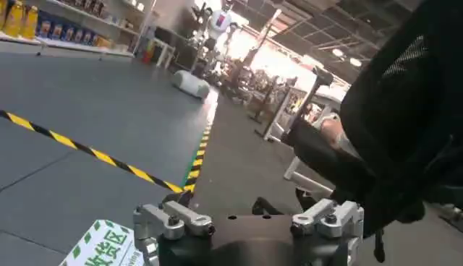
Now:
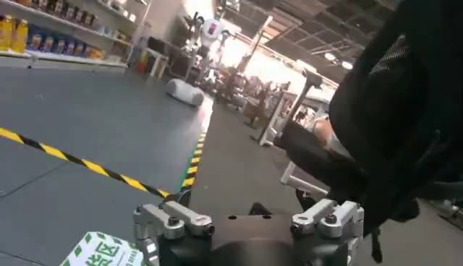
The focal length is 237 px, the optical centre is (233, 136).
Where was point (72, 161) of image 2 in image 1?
[81, 150]
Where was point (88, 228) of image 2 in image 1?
[96, 215]
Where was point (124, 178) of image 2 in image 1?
[131, 169]
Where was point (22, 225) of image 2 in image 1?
[34, 211]
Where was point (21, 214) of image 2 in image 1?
[33, 200]
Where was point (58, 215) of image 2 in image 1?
[68, 203]
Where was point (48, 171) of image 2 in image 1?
[57, 159]
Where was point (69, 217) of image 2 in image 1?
[79, 204]
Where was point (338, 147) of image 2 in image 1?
[347, 147]
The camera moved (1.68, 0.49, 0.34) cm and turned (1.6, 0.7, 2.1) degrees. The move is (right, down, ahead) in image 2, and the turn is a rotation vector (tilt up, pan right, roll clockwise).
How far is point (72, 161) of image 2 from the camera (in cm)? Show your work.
Same point in image 1: (81, 150)
Lens distortion: small
With the camera's turn undone = (81, 150) rotated by (-1.6, -0.7, -2.1) degrees = (77, 162)
Disparity in x = 77 - 72 = 5 px, too small to triangulate
Estimated depth ≈ 90.9 cm
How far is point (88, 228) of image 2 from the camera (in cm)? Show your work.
Same point in image 1: (96, 215)
Lens distortion: small
With the camera's turn undone = (96, 215) rotated by (-1.6, -0.7, -2.1) degrees = (94, 228)
Disparity in x = 94 - 88 = 6 px, too small to triangulate
Estimated depth ≈ 65.6 cm
